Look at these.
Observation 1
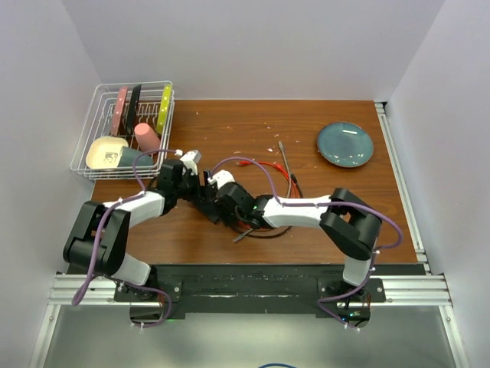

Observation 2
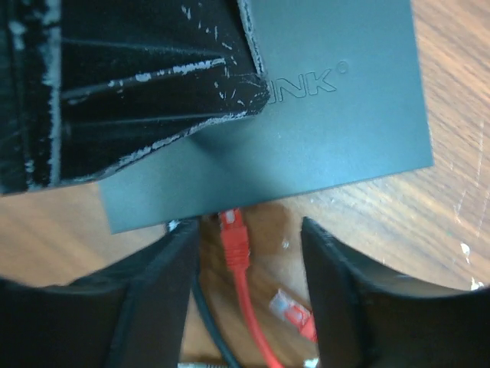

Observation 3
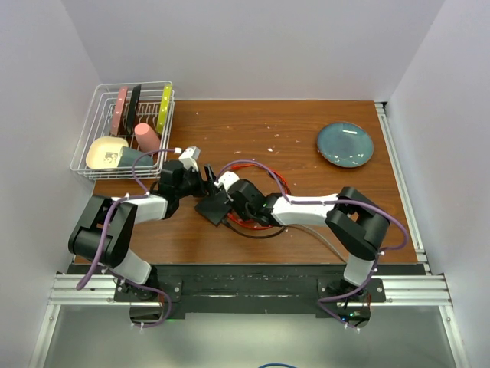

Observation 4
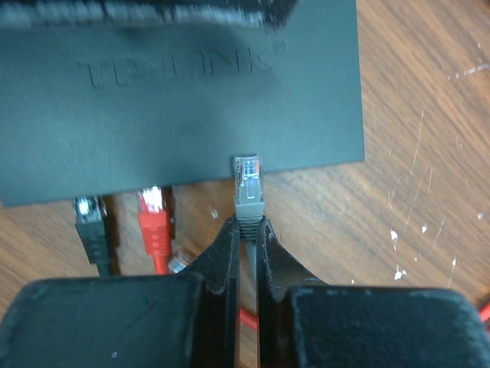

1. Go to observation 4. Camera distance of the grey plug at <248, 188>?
approx. 0.135 m
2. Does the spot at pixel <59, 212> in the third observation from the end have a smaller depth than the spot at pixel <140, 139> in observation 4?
no
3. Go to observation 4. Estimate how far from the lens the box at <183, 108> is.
approx. 0.126 m
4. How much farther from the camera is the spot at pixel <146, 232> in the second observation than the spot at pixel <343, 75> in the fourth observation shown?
0.035 m
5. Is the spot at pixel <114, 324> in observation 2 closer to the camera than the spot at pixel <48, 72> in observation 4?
yes
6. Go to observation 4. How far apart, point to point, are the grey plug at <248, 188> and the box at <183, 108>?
approx. 0.044 m
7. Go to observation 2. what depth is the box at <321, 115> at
approx. 0.140 m
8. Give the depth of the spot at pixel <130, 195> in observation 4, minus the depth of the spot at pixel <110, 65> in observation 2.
0.095 m
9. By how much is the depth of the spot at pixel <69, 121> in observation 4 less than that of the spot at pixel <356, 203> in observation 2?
0.049 m
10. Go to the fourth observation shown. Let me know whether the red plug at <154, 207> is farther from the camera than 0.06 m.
yes
